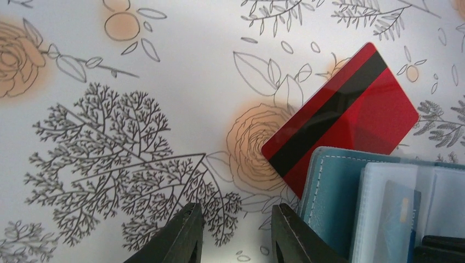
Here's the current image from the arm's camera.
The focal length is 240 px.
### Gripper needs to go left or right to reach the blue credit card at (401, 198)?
Right

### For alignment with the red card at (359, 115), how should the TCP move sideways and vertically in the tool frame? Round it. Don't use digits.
Right six centimetres, then up three centimetres

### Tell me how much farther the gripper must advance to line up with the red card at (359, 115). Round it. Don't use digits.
Four centimetres

